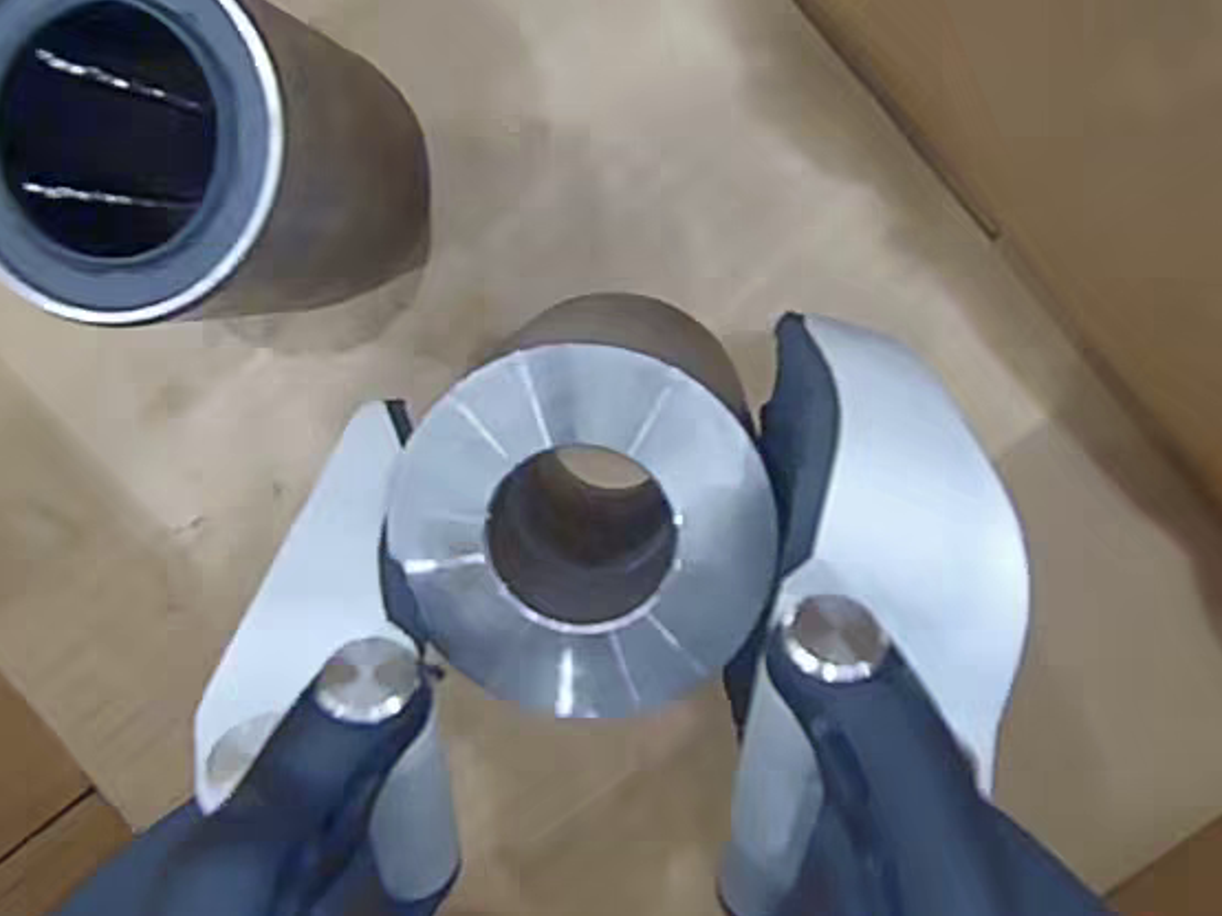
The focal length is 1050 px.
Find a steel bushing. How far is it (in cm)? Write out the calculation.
Pixel: (452, 547)
Edges: (384, 530), (778, 530)
Span in pixels = 778 - 384 = 394 px
Physical span: about 3.6 cm
Depth = focal length * physical span / span in pixels = 1050 * 3.6 / 394 = 9.6 cm
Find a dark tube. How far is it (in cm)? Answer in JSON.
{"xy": [333, 205], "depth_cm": 15.6}
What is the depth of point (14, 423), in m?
0.219
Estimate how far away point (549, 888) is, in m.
0.215
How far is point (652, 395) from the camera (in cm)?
9.5
